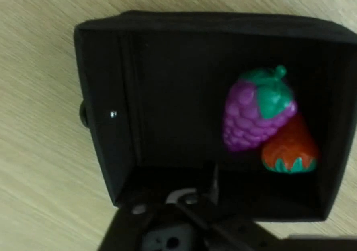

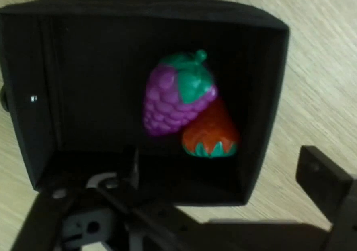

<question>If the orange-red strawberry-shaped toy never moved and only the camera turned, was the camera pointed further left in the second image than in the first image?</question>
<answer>No</answer>
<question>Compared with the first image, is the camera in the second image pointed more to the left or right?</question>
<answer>Right</answer>
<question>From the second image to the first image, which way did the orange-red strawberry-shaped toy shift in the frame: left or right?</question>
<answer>Right</answer>
